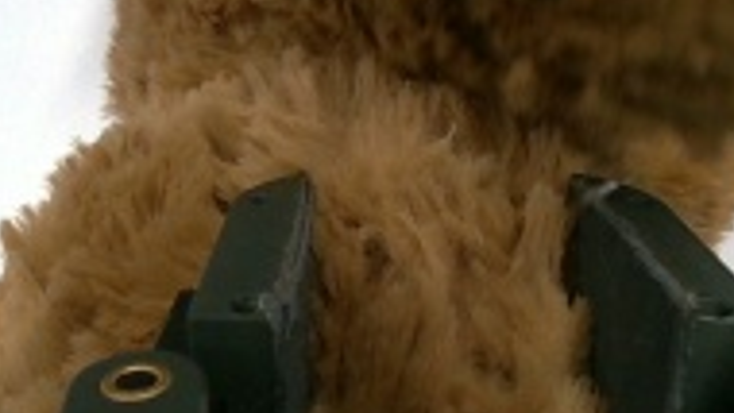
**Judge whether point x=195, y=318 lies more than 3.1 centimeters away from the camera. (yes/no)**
yes

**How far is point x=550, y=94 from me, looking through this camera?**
about 9.9 centimeters

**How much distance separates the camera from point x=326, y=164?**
about 10.1 centimeters

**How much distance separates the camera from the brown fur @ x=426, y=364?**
about 9.0 centimeters

